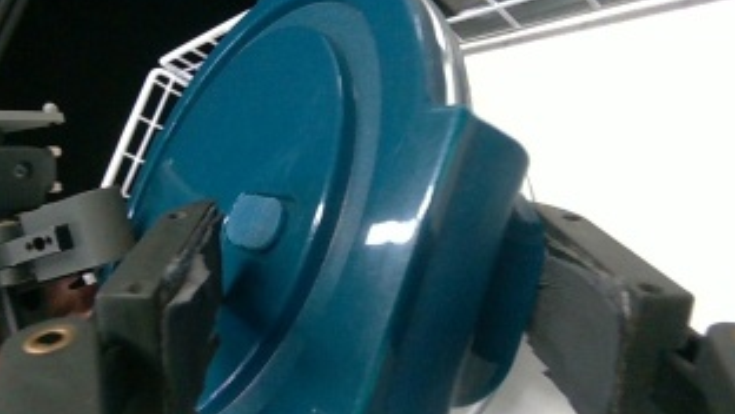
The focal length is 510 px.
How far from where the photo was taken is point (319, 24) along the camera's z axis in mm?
123

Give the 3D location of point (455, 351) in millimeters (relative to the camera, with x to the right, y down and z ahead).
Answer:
(12, 20, 70)

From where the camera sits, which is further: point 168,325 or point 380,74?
point 380,74

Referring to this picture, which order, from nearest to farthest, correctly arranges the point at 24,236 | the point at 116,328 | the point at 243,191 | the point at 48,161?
the point at 116,328, the point at 243,191, the point at 24,236, the point at 48,161

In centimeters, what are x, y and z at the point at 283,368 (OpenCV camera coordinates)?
(-1.3, 2.5, 7.8)

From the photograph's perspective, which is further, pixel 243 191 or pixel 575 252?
pixel 243 191

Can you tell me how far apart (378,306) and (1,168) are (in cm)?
22.6

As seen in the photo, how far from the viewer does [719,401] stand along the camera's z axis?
5.8cm

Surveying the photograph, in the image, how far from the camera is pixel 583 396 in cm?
7.6

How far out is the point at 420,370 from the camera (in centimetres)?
6.7

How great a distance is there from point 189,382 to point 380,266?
0.032 meters

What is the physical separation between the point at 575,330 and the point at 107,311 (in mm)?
66

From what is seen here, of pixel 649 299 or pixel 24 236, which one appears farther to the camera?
pixel 24 236

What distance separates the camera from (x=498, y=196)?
7.2 cm

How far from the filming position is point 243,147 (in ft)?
0.432

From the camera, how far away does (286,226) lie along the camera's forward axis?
0.089 m

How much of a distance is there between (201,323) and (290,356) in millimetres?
14

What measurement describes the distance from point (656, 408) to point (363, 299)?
4.1cm

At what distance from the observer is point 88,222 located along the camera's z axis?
0.487 ft

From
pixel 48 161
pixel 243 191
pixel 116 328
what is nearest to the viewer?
pixel 116 328

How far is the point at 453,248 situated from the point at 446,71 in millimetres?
28

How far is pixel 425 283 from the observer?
6.6 centimetres

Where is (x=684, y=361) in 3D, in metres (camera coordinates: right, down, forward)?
(0.039, 0.019, 0.067)
